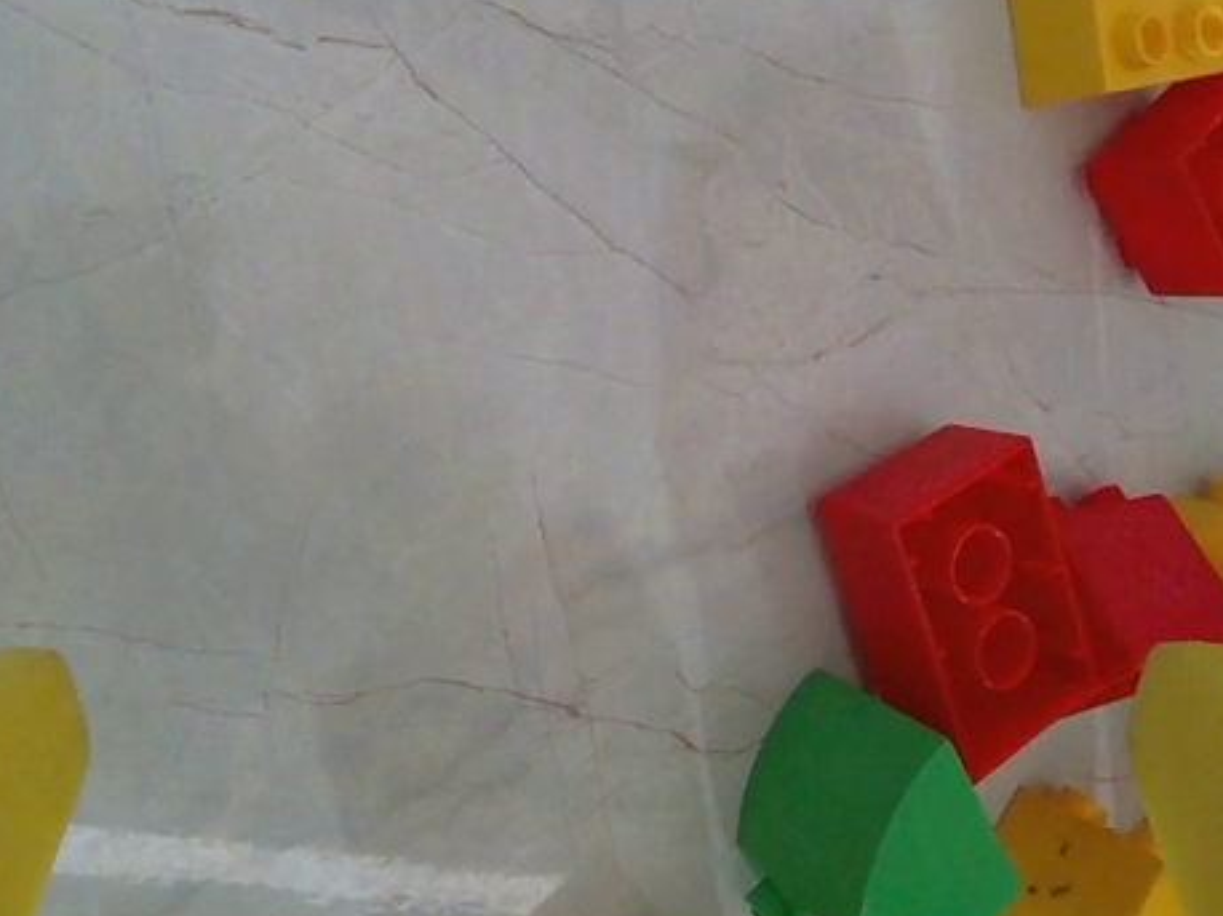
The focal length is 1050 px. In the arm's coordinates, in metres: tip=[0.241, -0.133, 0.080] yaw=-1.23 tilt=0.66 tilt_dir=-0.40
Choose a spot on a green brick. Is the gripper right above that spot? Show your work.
Green brick: at (866, 815)
Spot straight below the gripper: (395, 562)
Gap right in the image: about 0.062 m
Gap up in the image: about -0.038 m
Image right, in the arm's axes = (cos(yaw), sin(yaw)) = (cos(-1.23), sin(-1.23)) = (0.334, -0.942)
Image up, in the arm's axes = (-sin(yaw), cos(yaw)) = (0.942, 0.334)
Move = gap right * image right + gap up * image up = 0.062 * (0.334, -0.942) + (-0.038) * (0.942, 0.334) = (-0.015, -0.071) m
Target = tip + move = (0.241, -0.133) + (-0.015, -0.071) = (0.226, -0.204) m
Distance to move = sqrt((-0.015)^2 + (-0.071)^2) = 0.073 m
Lined up (within 0.02 m)? 0.073 >= 0.02, so no
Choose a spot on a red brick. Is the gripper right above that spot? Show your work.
Red brick: at (959, 586)
Spot straight below the gripper: (395, 562)
Gap right in the image: about 0.086 m
Gap up in the image: about -0.008 m
Image right, in the arm's axes = (cos(yaw), sin(yaw)) = (cos(-1.23), sin(-1.23)) = (0.334, -0.942)
Image up, in the arm's axes = (-sin(yaw), cos(yaw)) = (0.942, 0.334)
Move = gap right * image right + gap up * image up = 0.086 * (0.334, -0.942) + (-0.008) * (0.942, 0.334) = (0.021, -0.084) m
Target = tip + move = (0.241, -0.133) + (0.021, -0.084) = (0.262, -0.217) m
Distance to move = sqrt(0.021^2 + (-0.084)^2) = 0.087 m
Lined up (within 0.02 m)? 0.087 >= 0.02, so no
